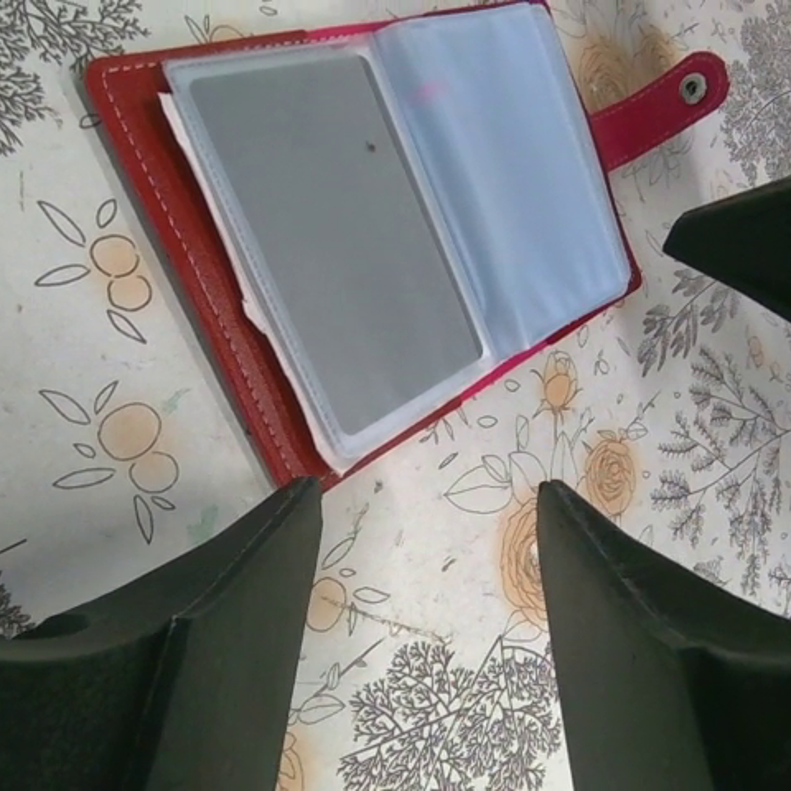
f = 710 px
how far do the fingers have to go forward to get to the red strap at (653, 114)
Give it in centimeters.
15.9

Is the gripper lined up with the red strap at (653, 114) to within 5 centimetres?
No.

